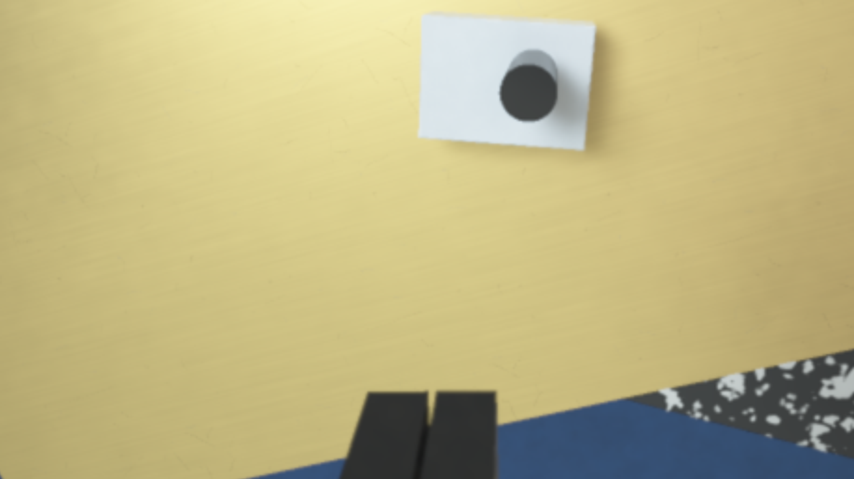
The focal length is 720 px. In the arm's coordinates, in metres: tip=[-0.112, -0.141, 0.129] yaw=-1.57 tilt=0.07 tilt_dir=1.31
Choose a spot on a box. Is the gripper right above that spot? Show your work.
Box: pixel (480, 66)
Spot straight below the gripper: (520, 113)
Gap right in the picture ≈ -0.022 m
Gap up in the picture ≈ 0.012 m
Picture right, in the arm's axes = (cos(yaw), sin(yaw)) = (cos(-1.57), sin(-1.57)) = (0.001, -1.000)
Picture up, in the arm's axes = (-sin(yaw), cos(yaw)) = (1.000, 0.001)
Move = gap right · picture right + gap up · picture up = -0.022 · (0.001, -1.000) + 0.012 · (1.000, 0.001) = (0.012, 0.022) m
Goal = tip + move = (-0.112, -0.141) + (0.012, 0.022) = (-0.100, -0.119) m
Length of the move = √(0.012² + 0.022²) = 0.025 m
Lined up (within 0.02 m)? 0.025 ≥ 0.02, so no
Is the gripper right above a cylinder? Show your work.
Cylinder: pixel (530, 86)
Spot straight below the gripper: (520, 113)
Gap right in the picture ≈ 0.004 m
Gap up in the picture ≈ 0.011 m
Picture right, in the arm's axes = (cos(yaw), sin(yaw)) = (cos(-1.57), sin(-1.57)) = (0.001, -1.000)
Picture up, in the arm's axes = (-sin(yaw), cos(yaw)) = (1.000, 0.001)
Move = gap right · picture right + gap up · picture up = 0.004 · (0.001, -1.000) + 0.011 · (1.000, 0.001) = (0.011, -0.004) m
Goal = tip + move = (-0.112, -0.141) + (0.011, -0.004) = (-0.101, -0.145) m
Length of the move = √(0.011² + (-0.004)²) = 0.012 m
Lined up (within 0.02 m)? 0.012 < 0.02, so yes
